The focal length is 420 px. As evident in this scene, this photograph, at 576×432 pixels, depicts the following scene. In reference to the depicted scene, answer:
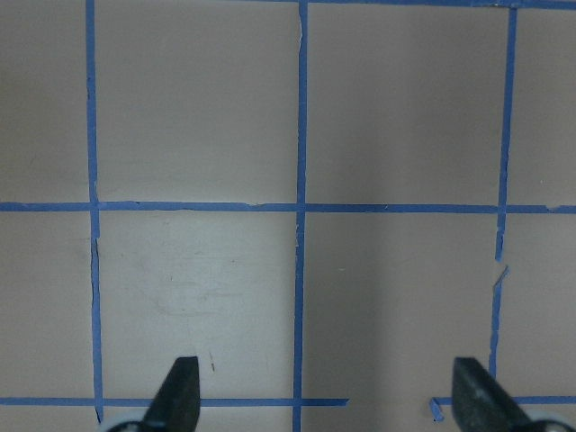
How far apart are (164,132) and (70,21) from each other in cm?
16.1

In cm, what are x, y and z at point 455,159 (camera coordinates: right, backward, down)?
(19.6, -49.4, -6.9)

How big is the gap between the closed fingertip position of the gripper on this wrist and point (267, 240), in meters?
0.338

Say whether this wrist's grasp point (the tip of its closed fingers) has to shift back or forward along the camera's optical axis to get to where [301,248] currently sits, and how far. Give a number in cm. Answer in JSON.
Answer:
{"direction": "forward", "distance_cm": 33.6}

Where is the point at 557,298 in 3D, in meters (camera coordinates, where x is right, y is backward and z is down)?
(0.328, -0.511, 0.099)

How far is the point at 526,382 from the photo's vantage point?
20.42 inches

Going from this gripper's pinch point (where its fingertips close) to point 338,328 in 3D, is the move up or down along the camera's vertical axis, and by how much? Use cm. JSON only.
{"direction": "down", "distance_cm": 7.6}

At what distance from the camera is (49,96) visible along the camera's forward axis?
1.557 feet

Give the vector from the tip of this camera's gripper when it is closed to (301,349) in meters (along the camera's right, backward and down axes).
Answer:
(0.001, -0.346, 0.103)

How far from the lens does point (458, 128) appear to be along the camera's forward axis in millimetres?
491

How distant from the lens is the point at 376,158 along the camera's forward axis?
491 millimetres

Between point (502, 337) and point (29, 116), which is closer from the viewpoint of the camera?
point (29, 116)

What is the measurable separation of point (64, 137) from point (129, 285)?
0.187m

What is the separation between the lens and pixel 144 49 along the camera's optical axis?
1.553 feet

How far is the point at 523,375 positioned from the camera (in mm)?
518

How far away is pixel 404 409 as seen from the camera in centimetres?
51.6

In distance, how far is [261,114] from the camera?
48.3 centimetres

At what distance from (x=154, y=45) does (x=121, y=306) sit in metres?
0.305

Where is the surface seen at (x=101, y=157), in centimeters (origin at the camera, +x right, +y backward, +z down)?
(-21.8, -48.2, -7.0)

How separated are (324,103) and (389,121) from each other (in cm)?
7.9

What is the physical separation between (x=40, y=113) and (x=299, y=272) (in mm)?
350

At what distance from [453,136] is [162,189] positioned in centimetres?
34.6

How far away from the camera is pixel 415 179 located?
494 mm
